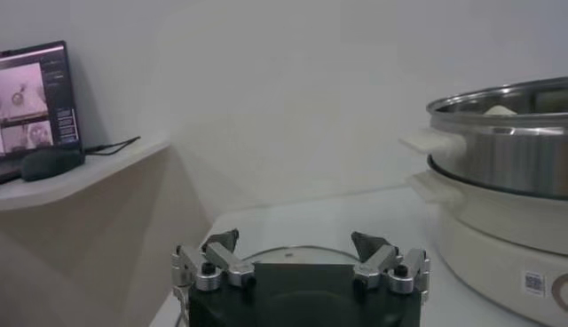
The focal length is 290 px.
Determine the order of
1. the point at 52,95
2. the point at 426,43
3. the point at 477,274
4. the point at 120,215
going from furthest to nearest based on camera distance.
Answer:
the point at 120,215 > the point at 52,95 > the point at 426,43 > the point at 477,274

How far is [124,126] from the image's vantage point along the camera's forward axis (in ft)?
2.27

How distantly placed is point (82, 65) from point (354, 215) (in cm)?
69.1

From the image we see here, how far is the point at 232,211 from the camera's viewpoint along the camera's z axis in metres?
0.72

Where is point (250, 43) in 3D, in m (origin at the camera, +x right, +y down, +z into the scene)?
(-0.074, -0.255, 0.618)

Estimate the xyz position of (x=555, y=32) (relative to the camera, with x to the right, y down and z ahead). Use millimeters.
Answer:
(530, -259, 570)

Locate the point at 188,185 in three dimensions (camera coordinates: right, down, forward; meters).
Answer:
(-0.239, 0.051, 0.720)

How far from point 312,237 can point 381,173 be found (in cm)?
24.3

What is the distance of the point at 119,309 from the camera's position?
84.1 cm

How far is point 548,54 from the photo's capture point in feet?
1.91

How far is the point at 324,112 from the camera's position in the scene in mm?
646

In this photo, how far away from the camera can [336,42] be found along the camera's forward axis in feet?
1.98

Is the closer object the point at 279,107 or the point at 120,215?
the point at 279,107

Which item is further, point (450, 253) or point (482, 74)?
point (482, 74)

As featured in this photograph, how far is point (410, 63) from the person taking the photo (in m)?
0.60

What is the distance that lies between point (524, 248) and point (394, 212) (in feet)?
0.96

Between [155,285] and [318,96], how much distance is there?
0.67 meters

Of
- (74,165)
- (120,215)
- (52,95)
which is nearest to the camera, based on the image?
(74,165)

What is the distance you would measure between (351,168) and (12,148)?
2.526 feet

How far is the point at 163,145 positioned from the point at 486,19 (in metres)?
0.72

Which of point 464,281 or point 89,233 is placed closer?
point 464,281

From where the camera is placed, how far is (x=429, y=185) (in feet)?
1.18

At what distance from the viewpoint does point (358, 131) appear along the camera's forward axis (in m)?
0.65
